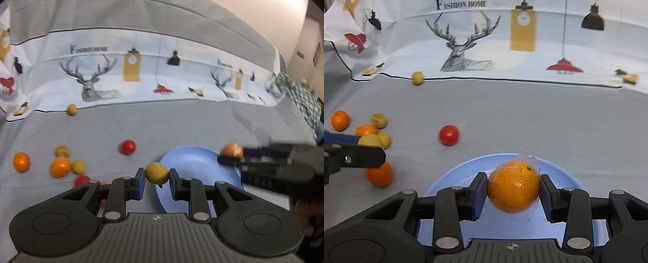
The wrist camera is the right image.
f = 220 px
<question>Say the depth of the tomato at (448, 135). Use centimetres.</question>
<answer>32.7 cm</answer>
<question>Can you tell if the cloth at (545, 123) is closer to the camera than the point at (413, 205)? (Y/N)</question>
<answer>N</answer>
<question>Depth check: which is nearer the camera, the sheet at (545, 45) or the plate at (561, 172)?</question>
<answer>the plate</answer>
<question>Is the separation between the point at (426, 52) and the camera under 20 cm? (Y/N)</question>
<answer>N</answer>
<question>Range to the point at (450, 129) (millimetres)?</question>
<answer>331 mm</answer>
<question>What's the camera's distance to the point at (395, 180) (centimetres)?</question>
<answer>29.8 cm</answer>
